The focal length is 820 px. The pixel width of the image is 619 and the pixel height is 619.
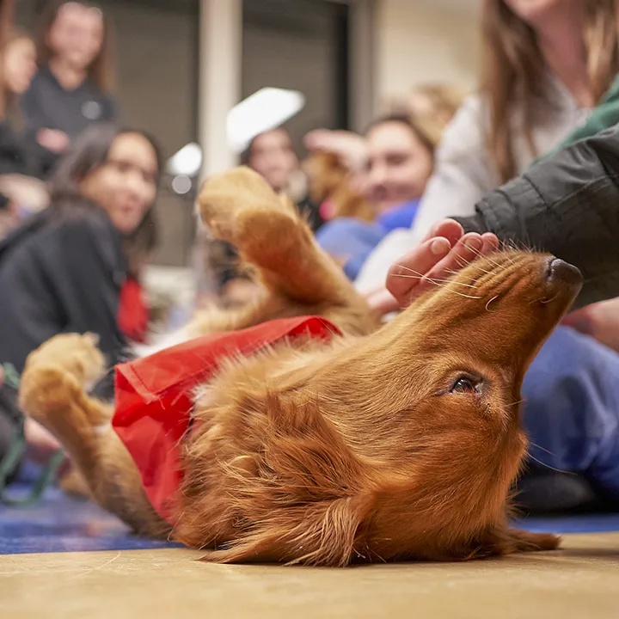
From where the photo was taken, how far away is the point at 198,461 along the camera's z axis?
139cm

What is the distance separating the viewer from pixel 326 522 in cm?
116

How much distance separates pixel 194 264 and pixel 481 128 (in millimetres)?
3063

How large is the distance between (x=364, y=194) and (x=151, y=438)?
3.18 metres

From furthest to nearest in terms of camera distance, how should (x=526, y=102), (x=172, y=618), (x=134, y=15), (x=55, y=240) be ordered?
(x=134, y=15), (x=55, y=240), (x=526, y=102), (x=172, y=618)

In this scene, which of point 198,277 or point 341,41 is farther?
point 341,41

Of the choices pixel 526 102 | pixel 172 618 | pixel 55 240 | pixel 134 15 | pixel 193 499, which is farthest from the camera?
pixel 134 15

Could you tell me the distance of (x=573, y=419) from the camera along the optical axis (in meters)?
2.02

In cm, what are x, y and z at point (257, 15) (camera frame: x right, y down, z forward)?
(-45, -255, 712)

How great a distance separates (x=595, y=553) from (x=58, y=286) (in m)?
2.66

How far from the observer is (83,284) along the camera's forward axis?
352 cm

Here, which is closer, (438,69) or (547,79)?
(547,79)

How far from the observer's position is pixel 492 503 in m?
1.25

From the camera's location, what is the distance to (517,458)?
125 cm

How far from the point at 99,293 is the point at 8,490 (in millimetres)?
963

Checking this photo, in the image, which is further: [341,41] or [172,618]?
[341,41]

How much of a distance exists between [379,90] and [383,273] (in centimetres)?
526

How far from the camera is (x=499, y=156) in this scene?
100 inches

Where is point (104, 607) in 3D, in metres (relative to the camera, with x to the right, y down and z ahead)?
(-0.22, 0.31, 0.86)

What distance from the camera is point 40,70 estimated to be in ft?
18.7

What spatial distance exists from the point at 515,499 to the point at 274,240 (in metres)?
0.70

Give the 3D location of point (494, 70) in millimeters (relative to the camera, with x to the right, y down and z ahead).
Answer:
(590, -760, 2621)

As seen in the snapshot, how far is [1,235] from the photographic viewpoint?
13.3ft
